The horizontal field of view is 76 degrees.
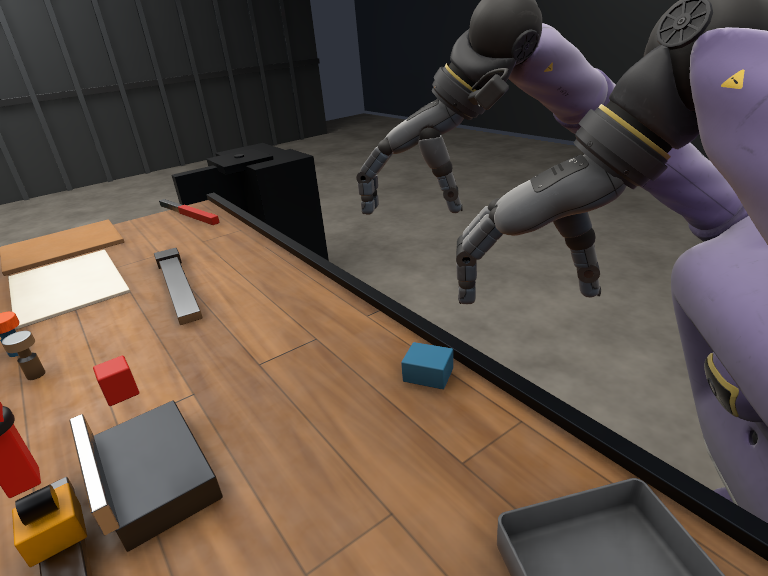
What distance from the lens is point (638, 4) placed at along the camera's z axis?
14.091 feet

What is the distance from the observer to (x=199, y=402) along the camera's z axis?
0.683 meters

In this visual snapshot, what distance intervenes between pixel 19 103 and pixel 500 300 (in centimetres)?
488.3

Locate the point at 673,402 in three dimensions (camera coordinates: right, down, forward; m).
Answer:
(1.052, 0.416, 1.793)

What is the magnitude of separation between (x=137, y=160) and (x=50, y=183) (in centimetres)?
86.3

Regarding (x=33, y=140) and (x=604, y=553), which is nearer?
(x=604, y=553)

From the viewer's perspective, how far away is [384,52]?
23.702 feet

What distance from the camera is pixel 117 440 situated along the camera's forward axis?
581 mm

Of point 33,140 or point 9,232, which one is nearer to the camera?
point 9,232

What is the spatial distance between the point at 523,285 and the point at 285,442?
87.07 inches

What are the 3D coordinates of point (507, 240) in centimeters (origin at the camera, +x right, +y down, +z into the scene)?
(79.0, -30.4, 315.3)

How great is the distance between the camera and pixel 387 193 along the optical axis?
13.756ft

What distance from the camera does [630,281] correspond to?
101.47 inches

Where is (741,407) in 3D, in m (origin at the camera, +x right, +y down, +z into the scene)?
(0.438, 0.146, 0.604)

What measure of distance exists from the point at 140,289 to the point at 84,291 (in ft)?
0.364

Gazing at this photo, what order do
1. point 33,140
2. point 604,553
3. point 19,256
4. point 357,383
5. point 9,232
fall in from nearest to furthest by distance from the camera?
point 604,553, point 357,383, point 19,256, point 9,232, point 33,140

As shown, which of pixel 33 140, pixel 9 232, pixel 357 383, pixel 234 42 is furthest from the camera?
pixel 234 42

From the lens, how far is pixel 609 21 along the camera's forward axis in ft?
14.888

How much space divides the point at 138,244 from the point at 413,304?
5.037ft

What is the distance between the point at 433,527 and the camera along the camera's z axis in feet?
1.602

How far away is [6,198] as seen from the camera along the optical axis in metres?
4.852

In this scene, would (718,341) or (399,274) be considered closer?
(718,341)

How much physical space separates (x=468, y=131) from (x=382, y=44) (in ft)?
7.335
